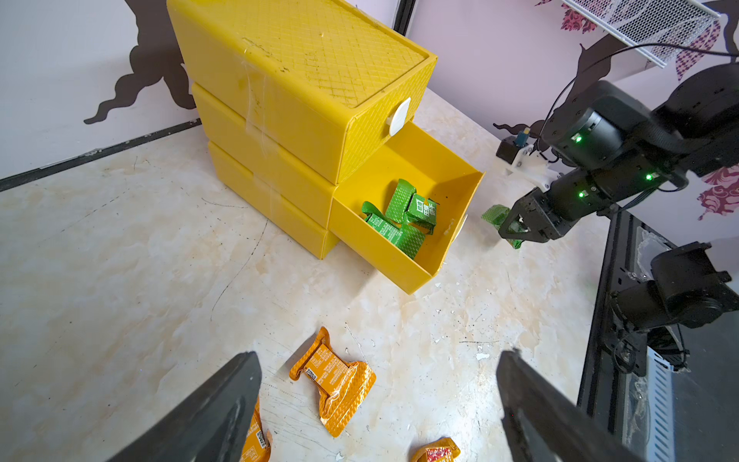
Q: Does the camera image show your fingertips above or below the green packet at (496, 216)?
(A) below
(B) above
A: (A)
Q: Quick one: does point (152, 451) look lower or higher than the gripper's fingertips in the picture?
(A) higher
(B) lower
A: (B)
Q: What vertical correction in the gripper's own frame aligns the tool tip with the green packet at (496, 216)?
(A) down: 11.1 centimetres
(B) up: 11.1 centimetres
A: (A)
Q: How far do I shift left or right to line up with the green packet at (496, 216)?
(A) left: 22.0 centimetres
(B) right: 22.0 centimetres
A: (B)
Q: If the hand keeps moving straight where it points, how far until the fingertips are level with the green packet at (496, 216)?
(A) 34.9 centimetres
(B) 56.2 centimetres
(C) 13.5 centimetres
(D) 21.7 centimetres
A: (A)
